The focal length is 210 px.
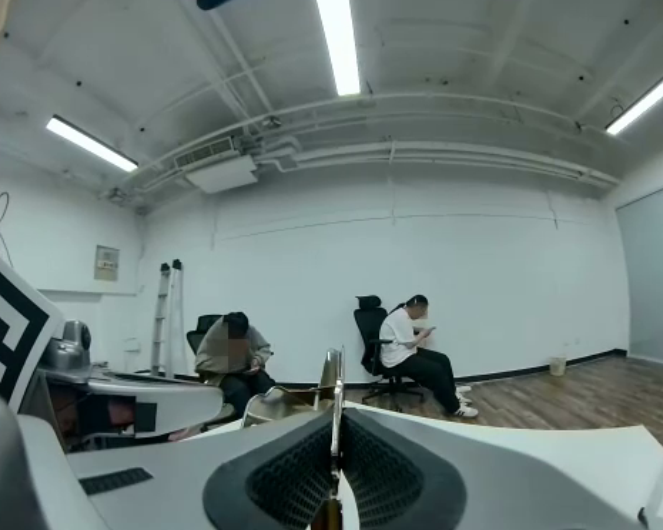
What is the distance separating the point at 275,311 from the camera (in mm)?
2586

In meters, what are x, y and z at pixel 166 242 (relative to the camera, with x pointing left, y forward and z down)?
(2.681, 3.086, -0.440)

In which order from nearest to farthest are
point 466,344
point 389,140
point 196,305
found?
point 466,344, point 389,140, point 196,305

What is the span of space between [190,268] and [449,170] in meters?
3.872

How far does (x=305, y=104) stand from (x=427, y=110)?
141.5 cm

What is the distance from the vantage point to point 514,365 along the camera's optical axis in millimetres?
1972

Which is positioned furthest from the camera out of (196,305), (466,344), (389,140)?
(196,305)

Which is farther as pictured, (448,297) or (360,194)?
(360,194)

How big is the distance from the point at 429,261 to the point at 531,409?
190.6 cm

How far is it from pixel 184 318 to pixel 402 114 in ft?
12.818

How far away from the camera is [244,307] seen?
8.723 feet

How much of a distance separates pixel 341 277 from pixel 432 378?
1.482 metres

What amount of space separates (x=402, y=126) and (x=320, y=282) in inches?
88.95

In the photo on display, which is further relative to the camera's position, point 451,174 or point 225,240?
point 225,240

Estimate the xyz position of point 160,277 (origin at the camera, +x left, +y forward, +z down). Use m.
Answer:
(2.654, 2.883, 0.100)

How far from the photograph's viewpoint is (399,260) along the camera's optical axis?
2.472 meters

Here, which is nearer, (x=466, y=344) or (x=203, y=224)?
(x=466, y=344)

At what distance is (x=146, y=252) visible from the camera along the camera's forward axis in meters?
3.142

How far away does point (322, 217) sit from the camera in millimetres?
2731

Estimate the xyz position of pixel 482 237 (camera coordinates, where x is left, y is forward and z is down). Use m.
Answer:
(-1.862, 2.346, -0.402)

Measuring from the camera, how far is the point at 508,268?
7.250 ft

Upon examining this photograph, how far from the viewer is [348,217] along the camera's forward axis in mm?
2677

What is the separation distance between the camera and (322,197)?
2.787 metres
